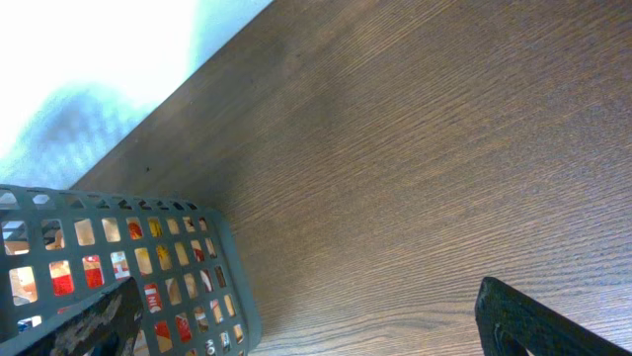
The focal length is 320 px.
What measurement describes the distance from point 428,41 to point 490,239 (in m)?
0.200

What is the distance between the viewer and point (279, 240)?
40.0 cm

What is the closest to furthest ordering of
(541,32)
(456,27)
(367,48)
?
1. (541,32)
2. (456,27)
3. (367,48)

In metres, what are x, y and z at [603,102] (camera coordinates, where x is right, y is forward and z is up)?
(0.229, 0.250, 0.059)

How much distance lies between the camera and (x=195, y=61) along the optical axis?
0.466 metres

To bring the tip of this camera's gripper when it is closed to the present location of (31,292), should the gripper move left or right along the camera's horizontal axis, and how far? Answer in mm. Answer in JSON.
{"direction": "left", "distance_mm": 204}

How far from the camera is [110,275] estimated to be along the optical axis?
27.6cm

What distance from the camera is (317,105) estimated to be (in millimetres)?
379

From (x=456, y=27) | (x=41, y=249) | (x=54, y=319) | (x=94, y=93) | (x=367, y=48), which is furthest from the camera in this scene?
(x=94, y=93)

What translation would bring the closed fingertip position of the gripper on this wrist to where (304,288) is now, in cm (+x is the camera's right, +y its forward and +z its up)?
(-1.0, 28.6, -9.8)

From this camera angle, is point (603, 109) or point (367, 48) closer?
point (603, 109)

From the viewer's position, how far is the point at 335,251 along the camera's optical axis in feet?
1.189

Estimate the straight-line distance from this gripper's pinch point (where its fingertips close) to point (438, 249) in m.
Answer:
0.248

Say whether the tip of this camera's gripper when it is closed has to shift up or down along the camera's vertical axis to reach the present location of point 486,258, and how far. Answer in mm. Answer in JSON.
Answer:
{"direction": "down", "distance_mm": 39}

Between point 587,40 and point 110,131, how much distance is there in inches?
25.02

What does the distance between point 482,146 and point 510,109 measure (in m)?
0.039

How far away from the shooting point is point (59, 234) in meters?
0.260

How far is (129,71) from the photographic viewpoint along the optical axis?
0.435 meters

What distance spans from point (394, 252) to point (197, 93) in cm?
36.3

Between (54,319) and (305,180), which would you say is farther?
(305,180)

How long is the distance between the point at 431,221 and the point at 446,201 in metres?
0.024

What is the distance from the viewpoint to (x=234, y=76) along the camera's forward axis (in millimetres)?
445

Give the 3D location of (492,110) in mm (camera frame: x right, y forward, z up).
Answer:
(162, 289, 60)

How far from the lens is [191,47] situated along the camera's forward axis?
0.438 metres

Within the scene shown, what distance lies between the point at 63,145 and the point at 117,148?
0.078 m

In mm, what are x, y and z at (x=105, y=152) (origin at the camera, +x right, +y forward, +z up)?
(-391, 597, 45)

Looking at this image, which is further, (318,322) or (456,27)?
(318,322)
